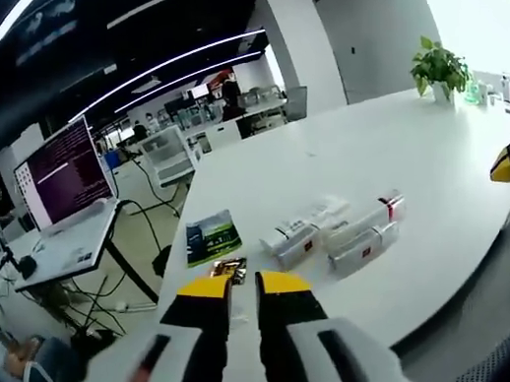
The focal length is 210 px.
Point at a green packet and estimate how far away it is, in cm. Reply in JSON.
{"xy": [212, 236], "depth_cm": 44.0}
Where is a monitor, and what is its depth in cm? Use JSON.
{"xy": [66, 177], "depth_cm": 41.0}
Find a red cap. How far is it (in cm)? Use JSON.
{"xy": [391, 205], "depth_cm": 27.6}
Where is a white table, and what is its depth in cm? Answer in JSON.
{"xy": [415, 148], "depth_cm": 44.7}
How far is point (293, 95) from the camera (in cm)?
219.4
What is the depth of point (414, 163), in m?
0.39
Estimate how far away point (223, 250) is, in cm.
38.9
